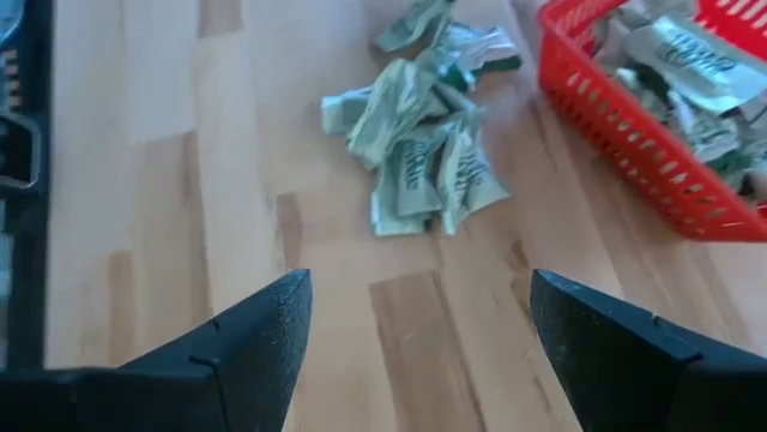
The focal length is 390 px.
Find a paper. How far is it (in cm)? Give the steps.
Position in the image: (403, 102)
Edges: (349, 141), (434, 75)
Size in pixels = √((434 − 349)² + (141 − 75)²) = 108 px
Actual size ≈ 6.7 cm
Distance = focal length × actual size ÷ size in pixels = 390 × 6.7 ÷ 108 = 24.2 cm
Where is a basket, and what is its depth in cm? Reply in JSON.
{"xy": [707, 214], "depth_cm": 18.3}
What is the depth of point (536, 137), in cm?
23.9
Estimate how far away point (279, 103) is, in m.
0.259
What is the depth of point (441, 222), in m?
0.226
